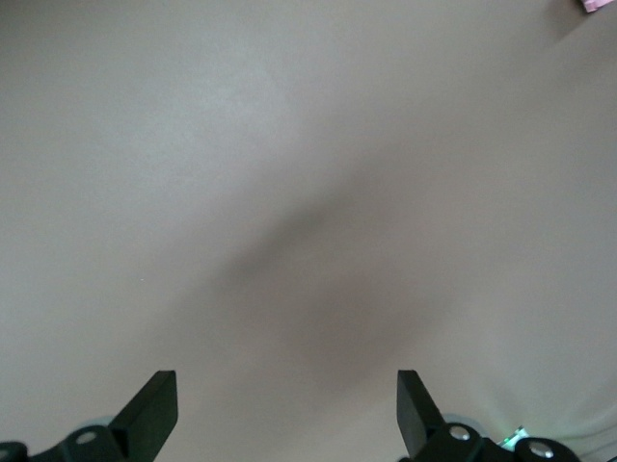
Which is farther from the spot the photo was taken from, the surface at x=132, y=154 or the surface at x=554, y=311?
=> the surface at x=554, y=311
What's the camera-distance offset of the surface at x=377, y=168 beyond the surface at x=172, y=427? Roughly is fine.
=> 320 mm
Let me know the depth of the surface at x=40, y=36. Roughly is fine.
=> 383 mm
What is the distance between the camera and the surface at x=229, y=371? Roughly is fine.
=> 503 mm
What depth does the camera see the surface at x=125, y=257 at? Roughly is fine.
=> 450 mm
